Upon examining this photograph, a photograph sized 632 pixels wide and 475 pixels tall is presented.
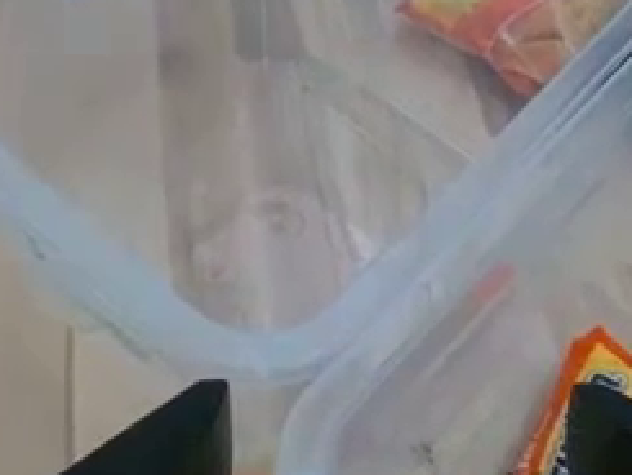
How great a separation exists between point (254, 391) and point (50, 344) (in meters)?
0.183

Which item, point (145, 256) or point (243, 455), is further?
point (145, 256)

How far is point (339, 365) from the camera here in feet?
0.692

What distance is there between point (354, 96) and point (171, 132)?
0.103 meters

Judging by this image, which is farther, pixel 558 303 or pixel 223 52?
pixel 223 52

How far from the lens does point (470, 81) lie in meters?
0.479

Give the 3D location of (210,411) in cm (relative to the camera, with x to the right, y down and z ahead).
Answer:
(-1.2, 2.0, 9.4)

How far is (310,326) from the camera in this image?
0.708 ft

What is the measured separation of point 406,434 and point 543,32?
20.8 centimetres

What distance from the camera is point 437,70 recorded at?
0.482 meters

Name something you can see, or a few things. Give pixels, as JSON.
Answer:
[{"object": "tubs", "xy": [383, 414]}]

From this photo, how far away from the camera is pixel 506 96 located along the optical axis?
474 mm

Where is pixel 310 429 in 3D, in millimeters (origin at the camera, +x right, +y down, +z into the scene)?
(-1, 47, 201)

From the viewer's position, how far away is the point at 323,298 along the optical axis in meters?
0.393

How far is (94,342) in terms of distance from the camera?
14.54 inches

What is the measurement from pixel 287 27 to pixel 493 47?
120 mm

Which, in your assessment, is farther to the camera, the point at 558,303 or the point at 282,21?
the point at 282,21

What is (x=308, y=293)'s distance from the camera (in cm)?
39.4
